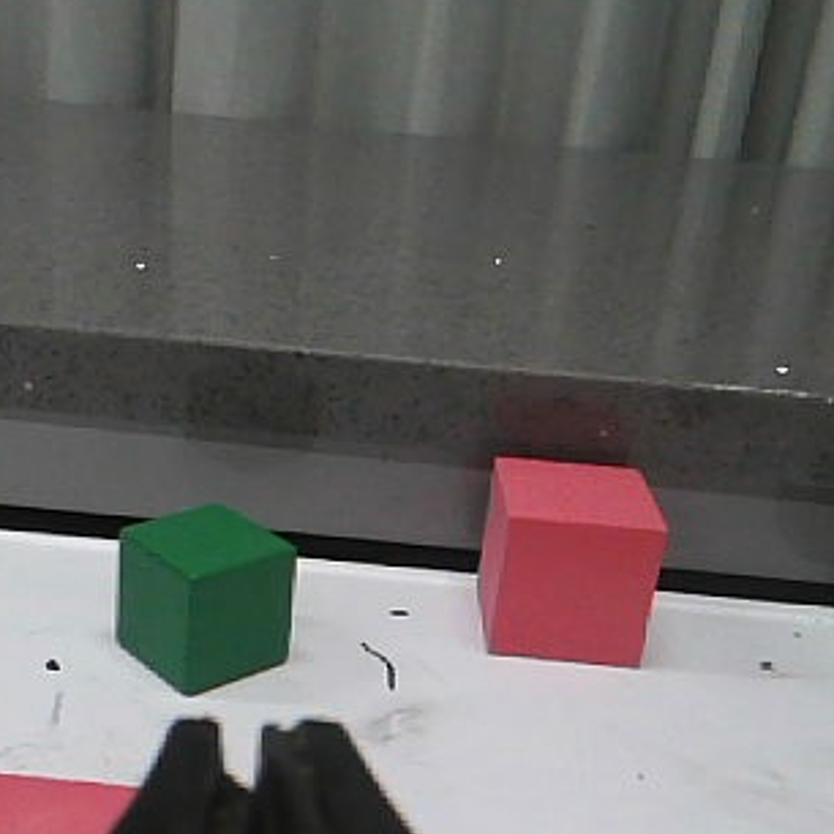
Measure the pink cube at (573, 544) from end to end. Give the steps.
Real size ≈ 7.9 cm
Endpoints: (562, 657), (582, 464)
Size in the image = √((582 - 562)² + (657 - 464)²) = 194 px
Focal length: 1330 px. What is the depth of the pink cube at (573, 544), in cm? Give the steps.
Depth = focal length · real size / size in the image = 1330 · 7.9 / 194 = 54.2 cm
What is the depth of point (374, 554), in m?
0.591
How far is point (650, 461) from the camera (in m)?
0.560
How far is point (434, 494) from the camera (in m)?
0.576
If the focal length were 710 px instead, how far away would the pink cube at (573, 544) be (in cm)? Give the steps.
Depth = focal length · real size / size in the image = 710 · 7.9 / 194 = 28.9 cm
